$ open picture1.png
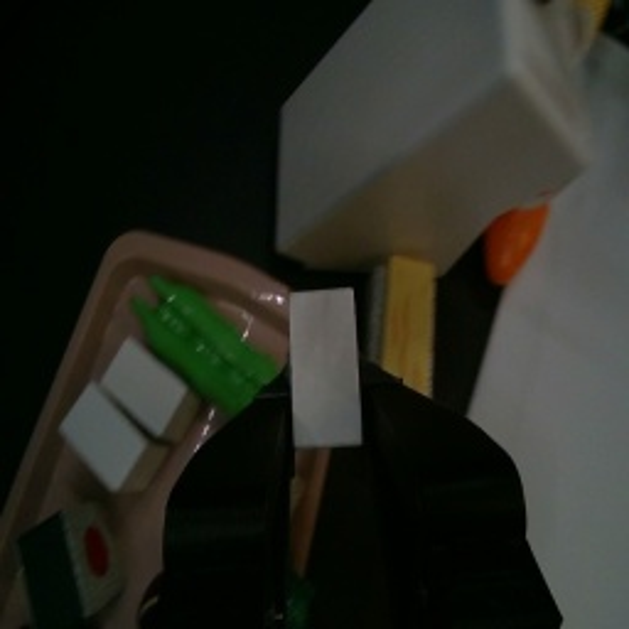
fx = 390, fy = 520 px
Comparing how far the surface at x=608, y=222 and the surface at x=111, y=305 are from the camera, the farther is the surface at x=608, y=222.
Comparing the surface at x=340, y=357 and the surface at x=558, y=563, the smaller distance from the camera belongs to the surface at x=340, y=357.
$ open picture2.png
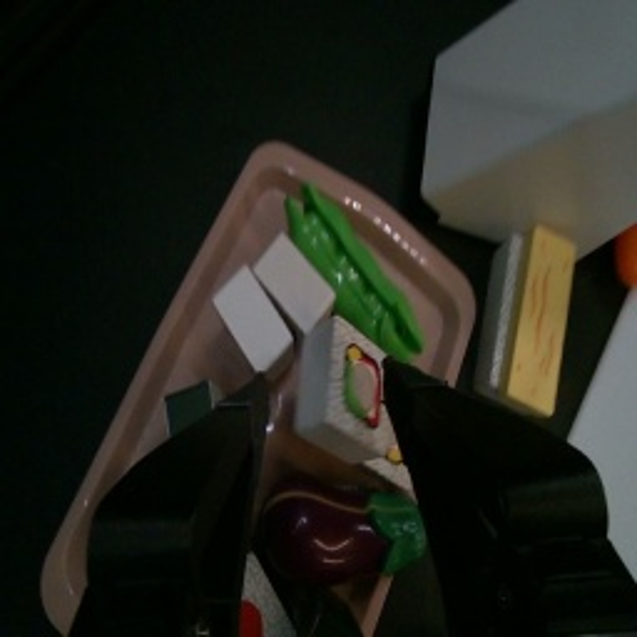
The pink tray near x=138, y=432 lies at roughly 21.2 centimeters from the camera.
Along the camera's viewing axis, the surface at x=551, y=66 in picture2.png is 19.6 centimeters out.
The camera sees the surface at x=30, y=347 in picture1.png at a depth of 25.1 centimeters.
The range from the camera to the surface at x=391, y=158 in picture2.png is 26.6 centimeters.
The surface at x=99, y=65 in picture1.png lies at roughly 30.7 centimeters from the camera.
